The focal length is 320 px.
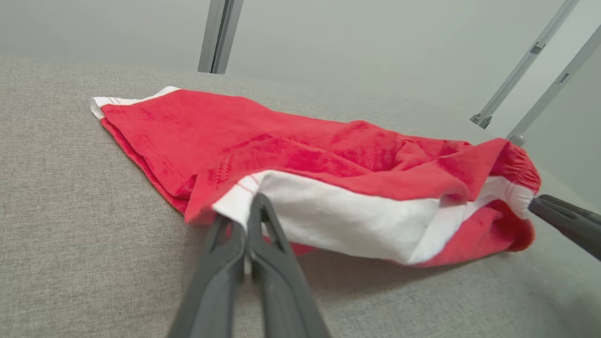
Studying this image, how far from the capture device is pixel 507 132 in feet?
3.829

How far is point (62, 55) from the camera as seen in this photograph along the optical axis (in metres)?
0.520

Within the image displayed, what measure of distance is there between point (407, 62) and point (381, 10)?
0.191 m

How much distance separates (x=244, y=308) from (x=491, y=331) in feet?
0.565

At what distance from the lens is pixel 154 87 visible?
0.302 m

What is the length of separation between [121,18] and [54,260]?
0.547 meters

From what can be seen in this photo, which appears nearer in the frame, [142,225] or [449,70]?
[142,225]

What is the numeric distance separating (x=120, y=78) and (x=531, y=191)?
1.191ft

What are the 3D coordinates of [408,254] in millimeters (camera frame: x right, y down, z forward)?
(51, 41, 161)

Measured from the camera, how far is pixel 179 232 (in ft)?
0.567

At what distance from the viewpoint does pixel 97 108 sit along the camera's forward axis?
0.231 m

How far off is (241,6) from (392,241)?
626 millimetres

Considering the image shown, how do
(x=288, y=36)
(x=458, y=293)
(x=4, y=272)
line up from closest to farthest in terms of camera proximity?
(x=4, y=272) → (x=458, y=293) → (x=288, y=36)

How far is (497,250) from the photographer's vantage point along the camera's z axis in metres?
0.269

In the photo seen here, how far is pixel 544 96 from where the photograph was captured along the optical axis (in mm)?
1086

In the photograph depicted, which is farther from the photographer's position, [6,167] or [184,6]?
[184,6]

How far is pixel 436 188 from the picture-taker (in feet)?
0.574

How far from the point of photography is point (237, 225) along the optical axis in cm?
8.4

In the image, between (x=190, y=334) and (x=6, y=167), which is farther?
(x=6, y=167)

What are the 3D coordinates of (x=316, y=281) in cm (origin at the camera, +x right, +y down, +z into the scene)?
(0.9, 6.5, 18.7)

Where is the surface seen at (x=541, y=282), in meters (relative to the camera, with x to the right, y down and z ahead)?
(0.201, 0.096, 0.289)

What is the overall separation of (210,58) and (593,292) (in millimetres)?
675

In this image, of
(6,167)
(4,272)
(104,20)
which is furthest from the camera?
(104,20)
